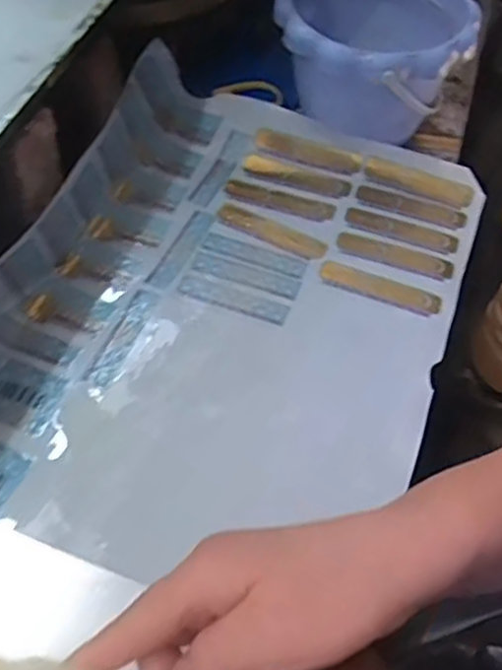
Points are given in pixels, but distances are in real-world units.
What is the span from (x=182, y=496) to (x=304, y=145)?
31.2cm

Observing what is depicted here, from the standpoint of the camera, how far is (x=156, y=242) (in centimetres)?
52.7

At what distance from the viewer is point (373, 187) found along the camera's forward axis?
1.840ft

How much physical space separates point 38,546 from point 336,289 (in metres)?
0.261

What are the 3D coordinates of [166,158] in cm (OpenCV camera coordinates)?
(-7.0, -14.8, 57.4)

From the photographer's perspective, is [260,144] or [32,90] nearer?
[32,90]

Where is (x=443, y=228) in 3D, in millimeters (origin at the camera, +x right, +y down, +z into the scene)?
(156, -87, 543)

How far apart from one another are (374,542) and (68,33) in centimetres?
37.1

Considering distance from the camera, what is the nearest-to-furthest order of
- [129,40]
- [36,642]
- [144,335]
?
[36,642] < [144,335] < [129,40]

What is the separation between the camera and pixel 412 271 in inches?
20.21

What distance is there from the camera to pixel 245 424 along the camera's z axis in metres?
0.445

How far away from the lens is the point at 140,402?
0.449m

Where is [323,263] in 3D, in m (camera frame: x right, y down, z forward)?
(0.056, -0.055, 0.518)

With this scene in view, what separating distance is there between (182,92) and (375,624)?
46.8 centimetres

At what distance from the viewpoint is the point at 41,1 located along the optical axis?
1.553ft

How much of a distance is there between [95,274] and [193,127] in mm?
168

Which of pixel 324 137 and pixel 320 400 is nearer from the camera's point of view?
pixel 320 400

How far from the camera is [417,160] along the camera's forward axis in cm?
56.2

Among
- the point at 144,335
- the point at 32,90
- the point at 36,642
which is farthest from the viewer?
the point at 144,335

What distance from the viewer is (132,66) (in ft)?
1.785

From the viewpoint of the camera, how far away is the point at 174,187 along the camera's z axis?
560 mm

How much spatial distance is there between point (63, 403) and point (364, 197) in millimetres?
286

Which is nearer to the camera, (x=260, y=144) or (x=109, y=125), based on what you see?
(x=109, y=125)
